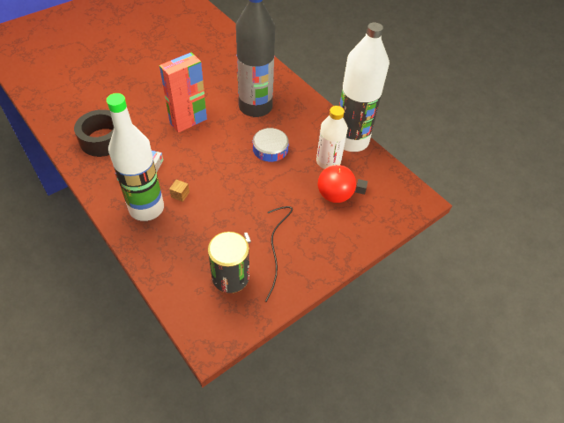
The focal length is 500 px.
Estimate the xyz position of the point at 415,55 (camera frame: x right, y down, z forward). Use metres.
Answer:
(0.710, -0.832, 2.684)

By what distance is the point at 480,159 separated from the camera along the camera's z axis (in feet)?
7.350

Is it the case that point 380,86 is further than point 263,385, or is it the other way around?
point 263,385

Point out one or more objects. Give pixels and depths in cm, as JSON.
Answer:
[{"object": "can", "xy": [229, 262], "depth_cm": 89.6}, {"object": "bottle", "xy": [133, 164], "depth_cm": 93.6}, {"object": "box", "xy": [184, 92], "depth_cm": 116.1}]

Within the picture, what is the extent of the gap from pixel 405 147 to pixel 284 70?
3.384 ft

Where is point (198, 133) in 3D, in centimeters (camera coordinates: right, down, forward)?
(-20.5, -19.2, 123.9)

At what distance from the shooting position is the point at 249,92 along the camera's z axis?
4.009 feet

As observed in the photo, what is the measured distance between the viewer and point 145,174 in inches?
38.26

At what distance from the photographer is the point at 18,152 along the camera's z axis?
2155 mm

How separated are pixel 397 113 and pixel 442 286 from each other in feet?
3.048

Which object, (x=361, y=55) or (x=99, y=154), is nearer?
(x=361, y=55)

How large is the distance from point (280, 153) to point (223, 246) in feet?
1.123

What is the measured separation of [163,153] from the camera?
1.194 metres

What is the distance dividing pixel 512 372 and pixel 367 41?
1.236 m

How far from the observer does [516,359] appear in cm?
169.2

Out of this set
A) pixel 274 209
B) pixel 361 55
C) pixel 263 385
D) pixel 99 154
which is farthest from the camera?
pixel 263 385

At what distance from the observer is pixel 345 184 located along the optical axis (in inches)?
42.19

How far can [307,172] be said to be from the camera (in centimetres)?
117.8
